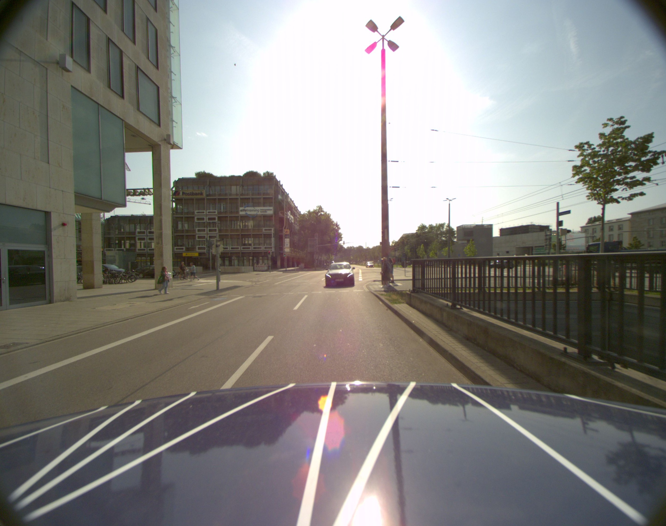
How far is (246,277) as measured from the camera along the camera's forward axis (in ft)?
88.2

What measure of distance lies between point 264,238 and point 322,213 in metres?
18.8

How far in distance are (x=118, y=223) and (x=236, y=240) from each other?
29342 mm

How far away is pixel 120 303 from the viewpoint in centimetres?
999

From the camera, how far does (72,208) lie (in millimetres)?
9822

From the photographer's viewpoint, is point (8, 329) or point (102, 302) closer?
point (8, 329)

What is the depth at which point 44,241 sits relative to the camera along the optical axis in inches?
350

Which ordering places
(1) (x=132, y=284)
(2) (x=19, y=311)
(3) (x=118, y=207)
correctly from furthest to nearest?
(1) (x=132, y=284)
(3) (x=118, y=207)
(2) (x=19, y=311)

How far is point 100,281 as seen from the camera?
15.9 m

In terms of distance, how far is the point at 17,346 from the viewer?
206 inches

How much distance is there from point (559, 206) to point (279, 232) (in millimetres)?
47560

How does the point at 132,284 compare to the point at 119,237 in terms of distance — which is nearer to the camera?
the point at 132,284

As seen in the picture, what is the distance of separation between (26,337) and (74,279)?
17.5 feet

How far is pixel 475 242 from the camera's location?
76260 millimetres

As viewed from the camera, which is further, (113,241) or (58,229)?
(113,241)

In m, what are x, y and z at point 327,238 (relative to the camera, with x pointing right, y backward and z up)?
(-1.69, -59.71, 6.99)

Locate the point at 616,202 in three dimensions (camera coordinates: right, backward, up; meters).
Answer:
(9.19, -7.62, 2.06)

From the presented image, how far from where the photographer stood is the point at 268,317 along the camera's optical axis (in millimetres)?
7403

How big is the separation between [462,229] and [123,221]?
3742 inches

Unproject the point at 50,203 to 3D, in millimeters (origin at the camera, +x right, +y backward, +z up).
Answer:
(-10943, -9016, 2398)

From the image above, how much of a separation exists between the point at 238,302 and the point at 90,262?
1309 cm

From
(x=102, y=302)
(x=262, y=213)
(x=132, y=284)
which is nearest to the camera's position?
(x=102, y=302)

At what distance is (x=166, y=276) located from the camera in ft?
40.6
